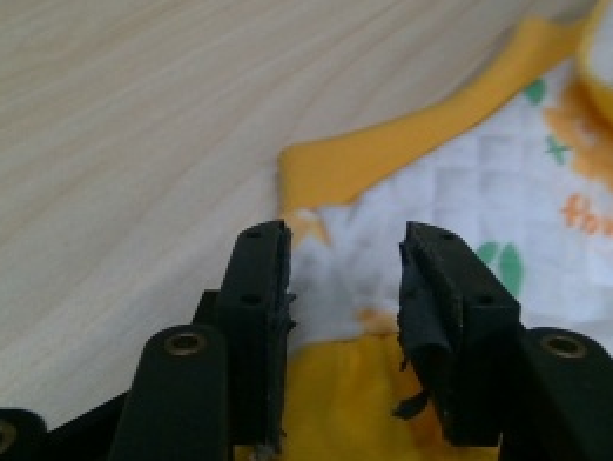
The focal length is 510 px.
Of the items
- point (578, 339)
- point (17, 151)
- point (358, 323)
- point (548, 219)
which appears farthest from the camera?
point (17, 151)

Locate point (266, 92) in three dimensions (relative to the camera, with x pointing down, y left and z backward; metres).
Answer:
(-0.043, 0.013, -0.161)

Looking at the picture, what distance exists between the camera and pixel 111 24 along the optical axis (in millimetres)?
167

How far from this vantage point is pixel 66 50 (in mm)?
161

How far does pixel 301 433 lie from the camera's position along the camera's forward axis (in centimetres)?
9.0

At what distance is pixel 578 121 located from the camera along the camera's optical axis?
14.0cm

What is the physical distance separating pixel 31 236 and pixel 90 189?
0.064 ft

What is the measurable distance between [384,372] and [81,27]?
14.6 cm

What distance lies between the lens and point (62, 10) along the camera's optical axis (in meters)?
0.168

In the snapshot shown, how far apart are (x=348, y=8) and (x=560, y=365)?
15.1 centimetres

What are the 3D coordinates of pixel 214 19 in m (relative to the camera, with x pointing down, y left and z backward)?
(-0.071, 0.031, -0.172)

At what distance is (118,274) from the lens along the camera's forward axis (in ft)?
0.433

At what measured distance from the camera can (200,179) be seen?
0.146 meters

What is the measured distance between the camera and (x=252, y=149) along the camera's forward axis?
152 mm

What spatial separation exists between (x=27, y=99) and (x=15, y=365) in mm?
79

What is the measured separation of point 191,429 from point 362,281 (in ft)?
0.187

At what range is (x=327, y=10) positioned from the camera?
0.587 feet

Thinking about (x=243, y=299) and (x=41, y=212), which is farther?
(x=41, y=212)

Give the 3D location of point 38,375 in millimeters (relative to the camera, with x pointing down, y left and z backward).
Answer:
(34, 64, -120)

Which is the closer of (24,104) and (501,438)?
(501,438)

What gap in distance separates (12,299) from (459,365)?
0.110 metres

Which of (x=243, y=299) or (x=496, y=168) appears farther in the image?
(x=496, y=168)

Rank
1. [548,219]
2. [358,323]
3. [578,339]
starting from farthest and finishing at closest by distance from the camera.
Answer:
[548,219], [358,323], [578,339]
